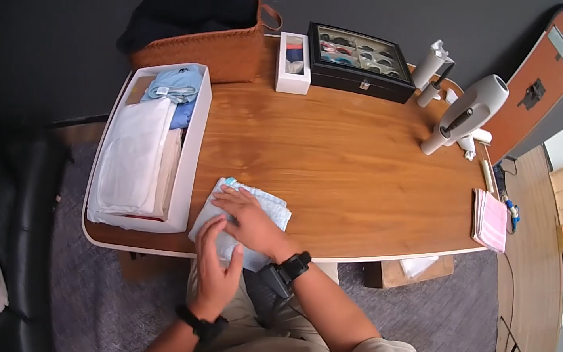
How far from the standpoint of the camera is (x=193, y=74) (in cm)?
51.7

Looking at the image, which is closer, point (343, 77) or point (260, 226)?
point (260, 226)

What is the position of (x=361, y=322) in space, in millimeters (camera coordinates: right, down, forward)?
(135, 248, 344)

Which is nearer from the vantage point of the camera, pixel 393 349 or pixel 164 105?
pixel 393 349

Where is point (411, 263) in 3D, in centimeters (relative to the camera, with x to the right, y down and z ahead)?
(65.8, 43.3, 105.1)

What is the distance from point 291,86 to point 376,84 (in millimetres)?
263

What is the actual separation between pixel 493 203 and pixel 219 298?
0.879m

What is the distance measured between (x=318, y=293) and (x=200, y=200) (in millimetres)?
321

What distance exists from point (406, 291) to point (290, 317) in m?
1.021

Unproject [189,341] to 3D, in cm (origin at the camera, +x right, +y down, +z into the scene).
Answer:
(-16.4, 27.8, 32.5)

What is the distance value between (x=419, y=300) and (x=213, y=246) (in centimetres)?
143.3

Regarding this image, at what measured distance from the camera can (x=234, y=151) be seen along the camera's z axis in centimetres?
58.4

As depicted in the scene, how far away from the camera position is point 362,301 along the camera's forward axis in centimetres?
116.1

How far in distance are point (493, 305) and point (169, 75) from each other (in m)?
2.637

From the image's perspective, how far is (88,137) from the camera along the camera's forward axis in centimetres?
137.1

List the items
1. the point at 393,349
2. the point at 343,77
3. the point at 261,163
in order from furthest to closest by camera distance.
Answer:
1. the point at 343,77
2. the point at 261,163
3. the point at 393,349

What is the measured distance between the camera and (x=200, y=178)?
542 millimetres

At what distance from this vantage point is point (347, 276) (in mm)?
1177

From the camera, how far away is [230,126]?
24.22 inches

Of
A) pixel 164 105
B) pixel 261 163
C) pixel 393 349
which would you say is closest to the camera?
pixel 393 349

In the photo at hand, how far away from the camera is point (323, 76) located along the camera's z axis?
2.179 ft

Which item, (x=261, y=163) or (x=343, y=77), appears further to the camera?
(x=343, y=77)

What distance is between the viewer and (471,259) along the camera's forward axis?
136.8cm
